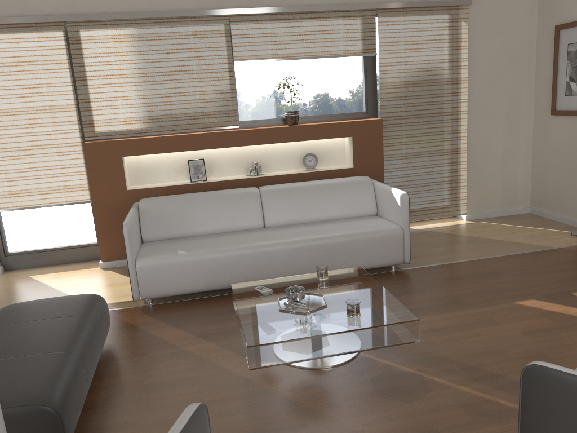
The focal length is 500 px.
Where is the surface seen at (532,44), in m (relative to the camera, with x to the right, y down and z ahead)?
(2.61, -1.83, 5.33)

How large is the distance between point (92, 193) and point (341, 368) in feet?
10.0

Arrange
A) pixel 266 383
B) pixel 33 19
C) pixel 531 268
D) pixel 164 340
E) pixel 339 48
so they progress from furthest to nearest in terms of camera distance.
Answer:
pixel 339 48 → pixel 33 19 → pixel 531 268 → pixel 164 340 → pixel 266 383

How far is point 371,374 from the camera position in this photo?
266 centimetres

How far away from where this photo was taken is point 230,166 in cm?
512

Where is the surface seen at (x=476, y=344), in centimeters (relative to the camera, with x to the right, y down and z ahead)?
(109, 74, 289)

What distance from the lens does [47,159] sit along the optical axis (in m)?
4.60

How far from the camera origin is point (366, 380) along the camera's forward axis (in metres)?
2.61

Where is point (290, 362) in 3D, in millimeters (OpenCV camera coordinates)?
(10, 729, 2490)

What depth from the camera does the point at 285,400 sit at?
2.48 meters

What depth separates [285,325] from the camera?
103 inches

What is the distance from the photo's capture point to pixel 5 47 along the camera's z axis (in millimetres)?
4349

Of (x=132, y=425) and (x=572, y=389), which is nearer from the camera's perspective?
(x=572, y=389)

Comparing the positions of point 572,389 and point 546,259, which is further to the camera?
point 546,259

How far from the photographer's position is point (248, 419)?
2.35m

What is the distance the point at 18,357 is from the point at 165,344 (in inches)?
37.4

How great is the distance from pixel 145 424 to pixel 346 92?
3.94 metres

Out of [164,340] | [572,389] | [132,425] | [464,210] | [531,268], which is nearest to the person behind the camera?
[572,389]

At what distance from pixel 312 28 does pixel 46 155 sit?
2.77 meters

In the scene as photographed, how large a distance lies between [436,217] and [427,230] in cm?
27

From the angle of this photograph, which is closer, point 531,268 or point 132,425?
point 132,425

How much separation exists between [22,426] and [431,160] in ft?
14.7

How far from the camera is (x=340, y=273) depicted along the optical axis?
11.0 feet
